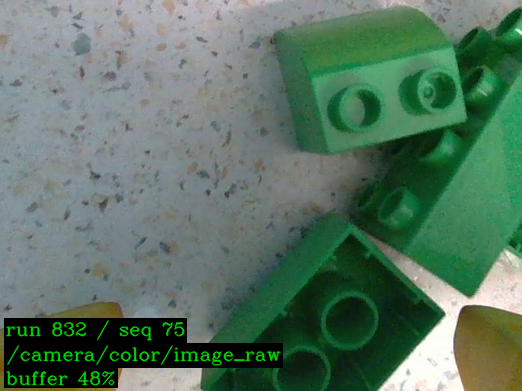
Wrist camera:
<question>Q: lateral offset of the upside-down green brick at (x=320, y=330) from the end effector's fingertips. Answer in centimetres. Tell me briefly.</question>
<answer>0.7 cm to the right, more or less.</answer>
